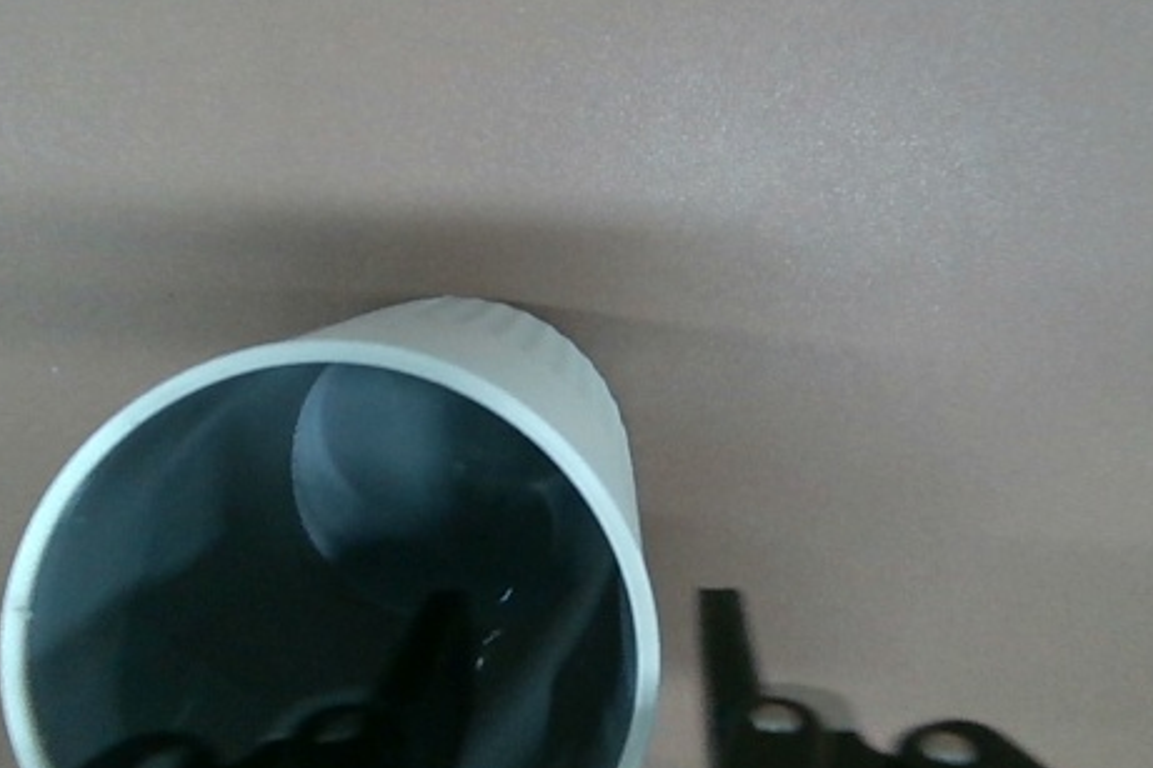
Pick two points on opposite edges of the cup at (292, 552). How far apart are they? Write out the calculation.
Actual span ≈ 8.1 cm
Endpoints: (49, 492), (658, 644)
Span in the image = sqrt((658 - 49)^2 + (644 - 492)^2) = 628 px
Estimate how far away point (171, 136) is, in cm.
20.7
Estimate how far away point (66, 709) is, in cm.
13.3
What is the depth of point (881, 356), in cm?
21.4
